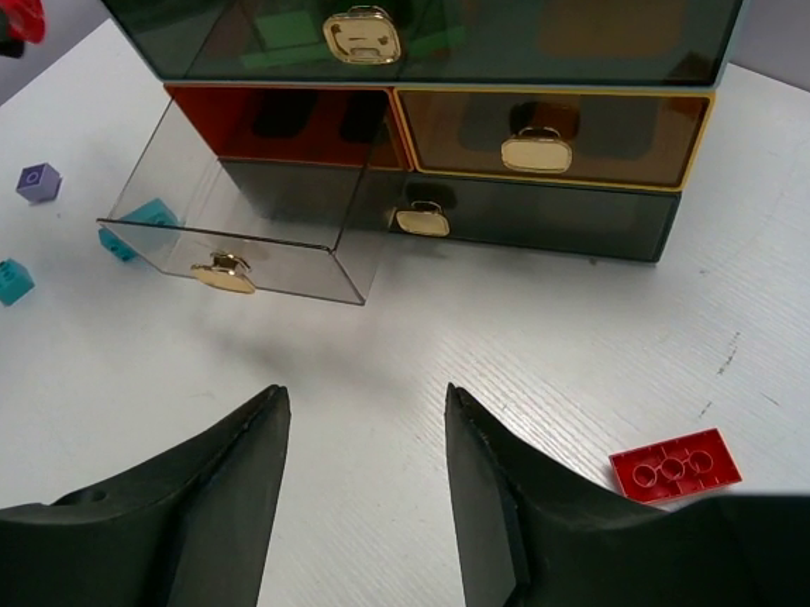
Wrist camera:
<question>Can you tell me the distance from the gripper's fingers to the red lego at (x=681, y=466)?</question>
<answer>24.8 centimetres</answer>
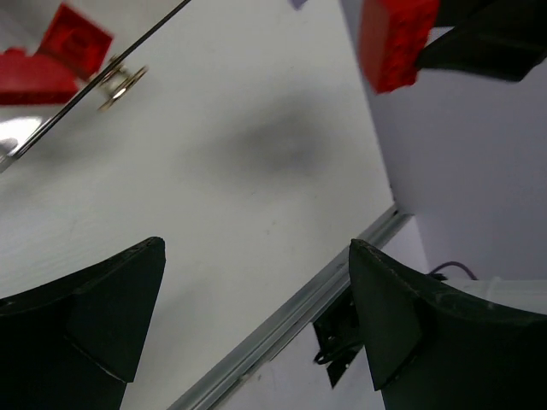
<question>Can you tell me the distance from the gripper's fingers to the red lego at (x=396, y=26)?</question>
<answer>16.6 centimetres</answer>
